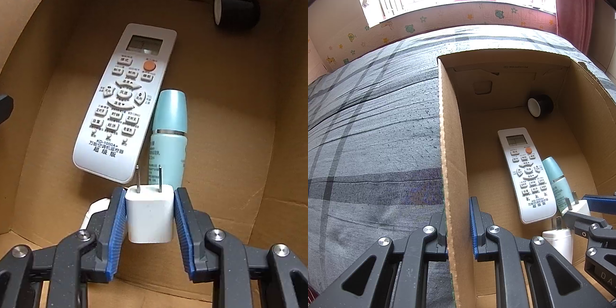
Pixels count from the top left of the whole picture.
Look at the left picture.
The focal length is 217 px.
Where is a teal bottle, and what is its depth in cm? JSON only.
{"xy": [170, 137], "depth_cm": 14.5}
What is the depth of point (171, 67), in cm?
17.9
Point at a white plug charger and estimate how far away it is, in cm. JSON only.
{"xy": [150, 214], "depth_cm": 10.7}
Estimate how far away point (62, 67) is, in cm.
18.9
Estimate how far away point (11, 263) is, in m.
0.056
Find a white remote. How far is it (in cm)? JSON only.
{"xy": [124, 98], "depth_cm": 15.6}
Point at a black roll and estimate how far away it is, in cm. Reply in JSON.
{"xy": [237, 8], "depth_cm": 15.3}
